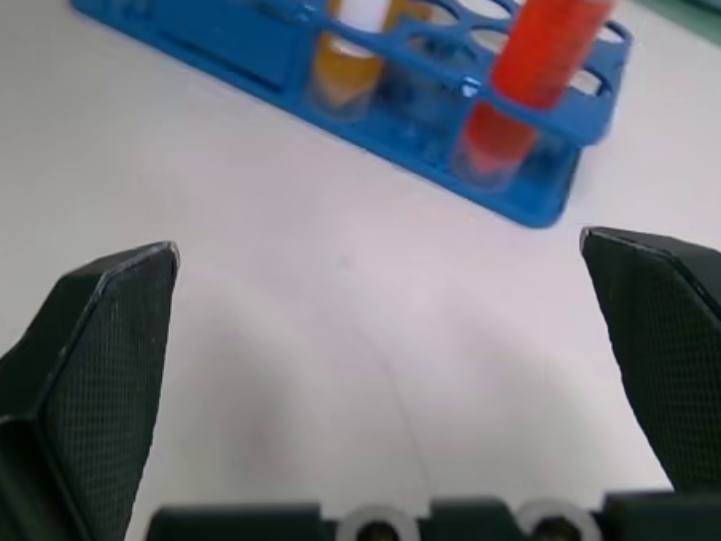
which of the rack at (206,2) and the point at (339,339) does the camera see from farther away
the rack at (206,2)
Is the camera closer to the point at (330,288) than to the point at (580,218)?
yes
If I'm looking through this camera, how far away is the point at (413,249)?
about 22.6 centimetres
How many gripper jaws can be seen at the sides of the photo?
Two jaws
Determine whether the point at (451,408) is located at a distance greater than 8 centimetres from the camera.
yes
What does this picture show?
A blue rack holding a red tube and a yellow-orange tube sits on a white surface, with the black jaws of a gripper at the left and right edges.
